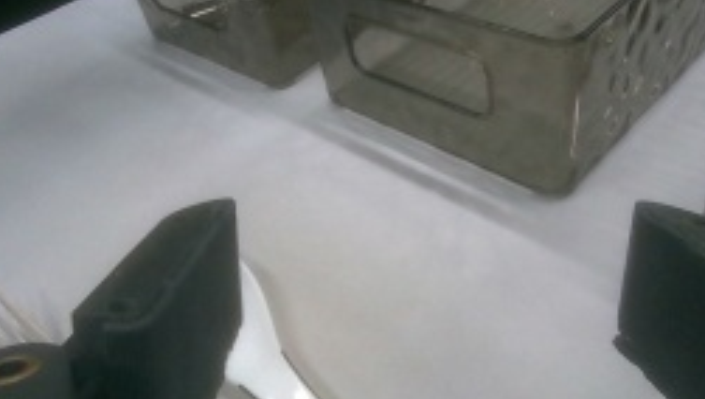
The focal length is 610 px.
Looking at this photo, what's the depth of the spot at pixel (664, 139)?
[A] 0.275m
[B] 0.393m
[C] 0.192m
A

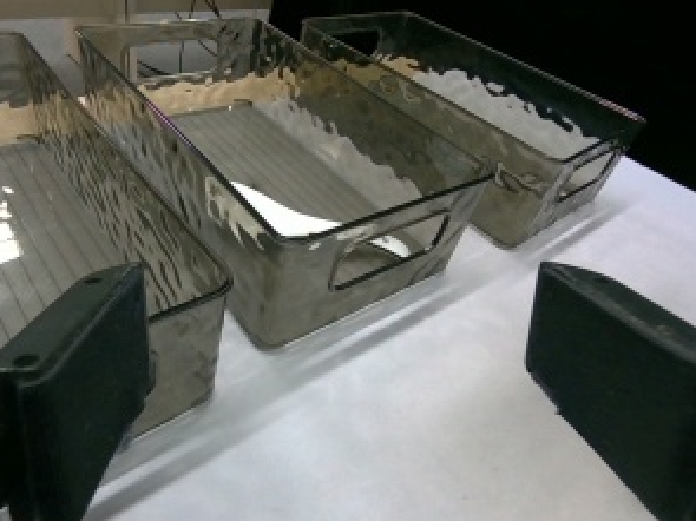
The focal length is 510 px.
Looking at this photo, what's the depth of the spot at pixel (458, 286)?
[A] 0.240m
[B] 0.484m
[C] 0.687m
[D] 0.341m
D

